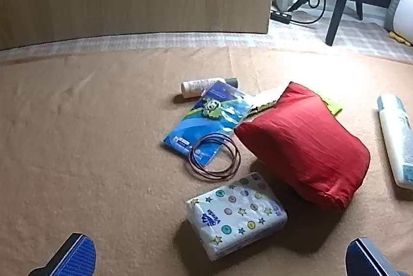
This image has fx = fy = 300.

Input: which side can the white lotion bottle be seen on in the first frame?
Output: Right.
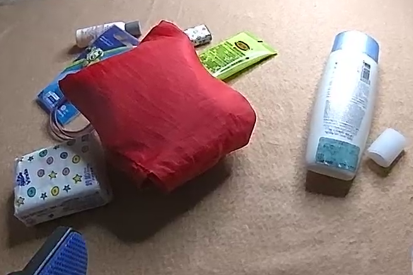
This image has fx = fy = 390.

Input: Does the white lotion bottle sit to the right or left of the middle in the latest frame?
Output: Right.
